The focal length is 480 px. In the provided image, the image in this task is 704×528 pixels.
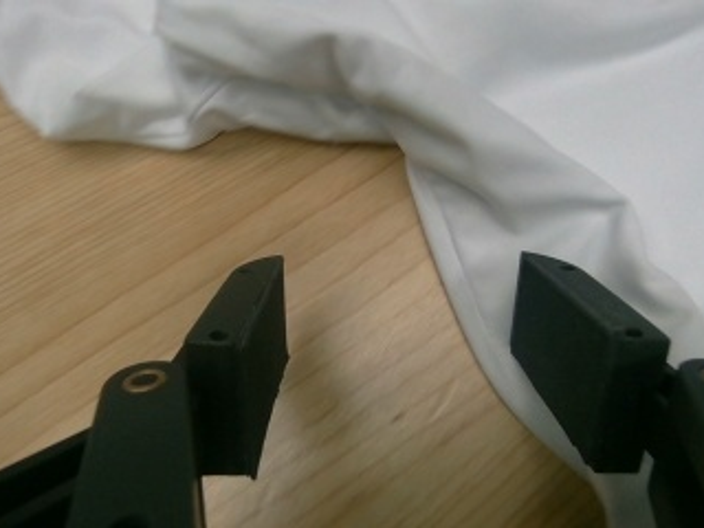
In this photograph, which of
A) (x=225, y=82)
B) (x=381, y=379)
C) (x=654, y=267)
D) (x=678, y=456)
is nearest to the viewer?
(x=678, y=456)

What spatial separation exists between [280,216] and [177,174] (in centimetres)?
3.6

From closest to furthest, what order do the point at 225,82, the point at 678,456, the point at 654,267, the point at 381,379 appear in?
the point at 678,456 → the point at 654,267 → the point at 381,379 → the point at 225,82

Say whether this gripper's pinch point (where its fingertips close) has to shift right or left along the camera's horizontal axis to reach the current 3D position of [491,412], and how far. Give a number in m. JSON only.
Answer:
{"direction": "right", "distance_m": 0.023}

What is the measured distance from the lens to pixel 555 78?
13.8 cm

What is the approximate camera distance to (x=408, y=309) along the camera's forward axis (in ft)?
0.390

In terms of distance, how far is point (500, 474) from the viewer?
0.104 meters

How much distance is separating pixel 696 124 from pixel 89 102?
0.561 ft

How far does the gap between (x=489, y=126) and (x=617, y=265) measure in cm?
3.8

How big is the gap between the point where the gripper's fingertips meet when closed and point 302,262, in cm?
2.7

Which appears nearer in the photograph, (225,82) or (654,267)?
(654,267)

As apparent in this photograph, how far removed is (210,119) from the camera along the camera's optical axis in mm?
139

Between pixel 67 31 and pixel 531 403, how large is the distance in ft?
0.572

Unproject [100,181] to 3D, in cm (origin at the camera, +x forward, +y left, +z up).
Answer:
(14.4, 7.6, 2.5)

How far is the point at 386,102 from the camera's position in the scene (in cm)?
10.3

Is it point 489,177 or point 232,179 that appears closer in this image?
point 489,177

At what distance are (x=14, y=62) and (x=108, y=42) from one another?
0.103ft

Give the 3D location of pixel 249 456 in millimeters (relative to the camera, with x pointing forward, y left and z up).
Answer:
(72, 15, -29)

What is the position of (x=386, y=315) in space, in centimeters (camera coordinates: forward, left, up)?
(11.9, -0.8, -1.3)

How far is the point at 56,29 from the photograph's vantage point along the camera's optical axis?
5.96 inches

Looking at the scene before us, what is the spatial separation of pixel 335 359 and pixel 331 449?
0.068 feet

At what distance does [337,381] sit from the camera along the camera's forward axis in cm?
11.5

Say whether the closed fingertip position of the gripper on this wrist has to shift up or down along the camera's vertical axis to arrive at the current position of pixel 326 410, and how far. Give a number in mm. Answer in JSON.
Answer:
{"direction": "down", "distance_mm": 27}

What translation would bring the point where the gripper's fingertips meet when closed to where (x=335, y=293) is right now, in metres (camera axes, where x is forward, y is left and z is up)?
(0.009, 0.013, 0.000)

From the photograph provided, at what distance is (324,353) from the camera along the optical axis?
0.385 feet

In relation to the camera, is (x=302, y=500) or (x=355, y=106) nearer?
(x=302, y=500)

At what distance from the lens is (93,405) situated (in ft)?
0.390
